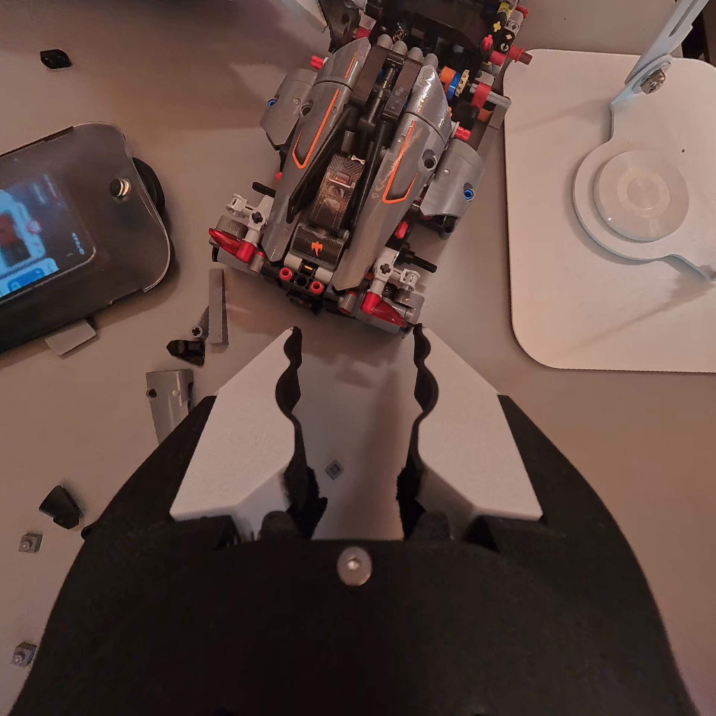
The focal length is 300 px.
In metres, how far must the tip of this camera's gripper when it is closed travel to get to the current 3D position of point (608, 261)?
0.17

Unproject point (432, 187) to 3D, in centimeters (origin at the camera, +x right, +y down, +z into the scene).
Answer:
(3.9, -8.8, 15.6)

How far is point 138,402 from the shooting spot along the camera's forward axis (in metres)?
0.18

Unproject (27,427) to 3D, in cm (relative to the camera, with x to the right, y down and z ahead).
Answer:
(-18.8, 4.0, 17.1)

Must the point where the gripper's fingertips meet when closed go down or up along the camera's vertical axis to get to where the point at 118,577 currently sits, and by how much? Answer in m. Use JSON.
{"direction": "down", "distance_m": 0.052}

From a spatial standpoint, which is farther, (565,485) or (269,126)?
(269,126)

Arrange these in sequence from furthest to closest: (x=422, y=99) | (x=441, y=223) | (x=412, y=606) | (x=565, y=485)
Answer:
(x=441, y=223) > (x=422, y=99) > (x=565, y=485) > (x=412, y=606)

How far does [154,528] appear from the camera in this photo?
5.8 cm

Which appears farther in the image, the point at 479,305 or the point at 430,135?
the point at 479,305

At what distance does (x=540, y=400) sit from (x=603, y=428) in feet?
0.14

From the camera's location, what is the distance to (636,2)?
0.740 feet

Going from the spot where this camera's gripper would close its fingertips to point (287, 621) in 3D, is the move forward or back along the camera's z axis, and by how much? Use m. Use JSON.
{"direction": "back", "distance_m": 0.109}

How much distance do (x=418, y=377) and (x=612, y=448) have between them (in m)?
0.16

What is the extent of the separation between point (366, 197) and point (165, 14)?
0.23 metres

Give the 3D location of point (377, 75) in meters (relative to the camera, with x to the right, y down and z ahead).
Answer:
(0.009, -0.129, 0.137)

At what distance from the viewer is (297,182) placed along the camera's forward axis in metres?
0.14

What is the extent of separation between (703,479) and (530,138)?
0.24m

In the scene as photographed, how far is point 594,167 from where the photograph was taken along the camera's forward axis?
19.9cm

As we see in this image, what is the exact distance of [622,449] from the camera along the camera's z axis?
0.18 meters

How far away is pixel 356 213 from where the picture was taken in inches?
5.43

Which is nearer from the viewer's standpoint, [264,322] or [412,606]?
[412,606]

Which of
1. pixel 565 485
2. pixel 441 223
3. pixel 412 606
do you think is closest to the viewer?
pixel 412 606

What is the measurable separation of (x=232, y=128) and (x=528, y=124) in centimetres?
20.1

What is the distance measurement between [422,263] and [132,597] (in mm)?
170

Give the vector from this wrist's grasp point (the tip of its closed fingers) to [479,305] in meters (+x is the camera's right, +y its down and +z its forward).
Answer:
(0.077, -0.019, 0.040)

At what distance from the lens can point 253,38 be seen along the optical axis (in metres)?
0.21

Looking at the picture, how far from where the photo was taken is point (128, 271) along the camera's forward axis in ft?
0.56
